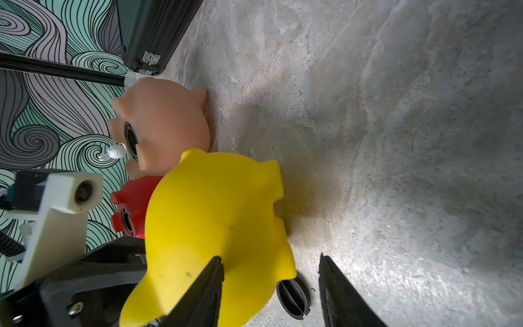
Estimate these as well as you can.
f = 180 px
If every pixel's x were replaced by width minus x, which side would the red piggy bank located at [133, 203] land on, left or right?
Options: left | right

right

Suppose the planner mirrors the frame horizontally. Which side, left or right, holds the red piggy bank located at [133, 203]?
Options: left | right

right

